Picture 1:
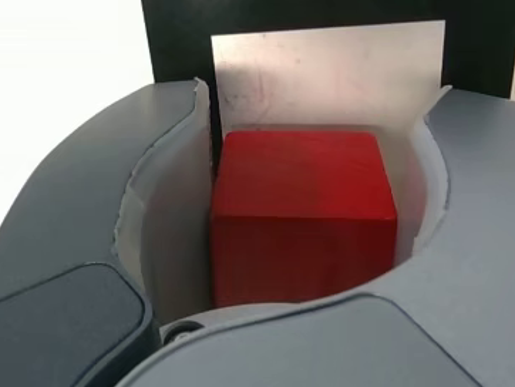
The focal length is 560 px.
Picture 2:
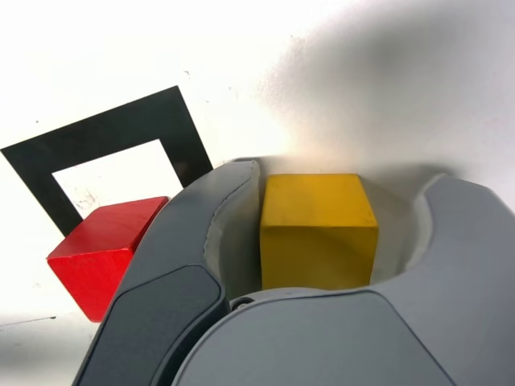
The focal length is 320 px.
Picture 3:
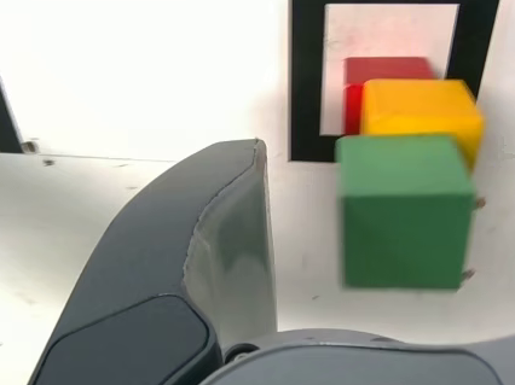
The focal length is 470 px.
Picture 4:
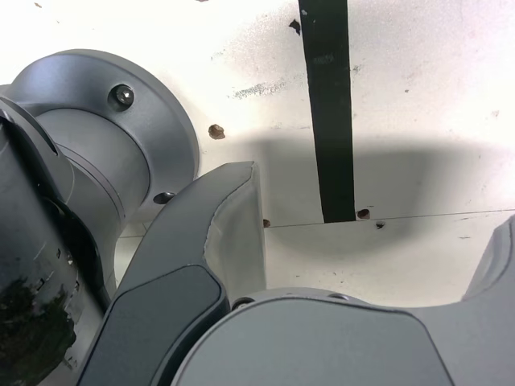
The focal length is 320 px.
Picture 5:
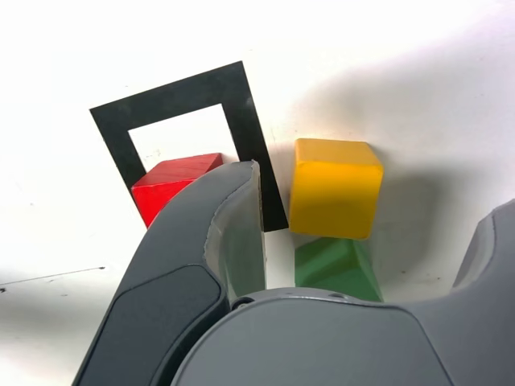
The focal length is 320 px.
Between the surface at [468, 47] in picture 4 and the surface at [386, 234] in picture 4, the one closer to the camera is the surface at [468, 47] in picture 4.
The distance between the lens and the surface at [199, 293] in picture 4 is 2.7 inches.
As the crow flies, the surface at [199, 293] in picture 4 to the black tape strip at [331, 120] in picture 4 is 4.9 inches.
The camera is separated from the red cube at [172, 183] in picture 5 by 6.2 inches.
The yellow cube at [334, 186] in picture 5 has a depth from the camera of 5.7 inches.
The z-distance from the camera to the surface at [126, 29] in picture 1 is 5.9 inches.
